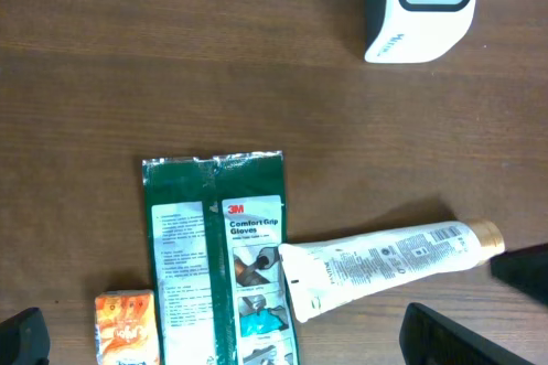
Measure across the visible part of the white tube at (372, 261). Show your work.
Physical size ≈ 21.6 cm
Edges: (288, 284), (496, 229)
Apparent size = sqrt((496 - 288)^2 + (284 - 229)^2) = 215 px
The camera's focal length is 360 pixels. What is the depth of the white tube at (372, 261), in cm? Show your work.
Distance = focal length * physical size / apparent size = 360 * 21.6 / 215 = 36.2 cm
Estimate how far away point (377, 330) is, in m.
0.378
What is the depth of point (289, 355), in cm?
35.2
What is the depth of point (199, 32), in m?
0.374
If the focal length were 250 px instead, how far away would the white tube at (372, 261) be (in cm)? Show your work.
Distance = focal length * physical size / apparent size = 250 * 21.6 / 215 = 25.1 cm
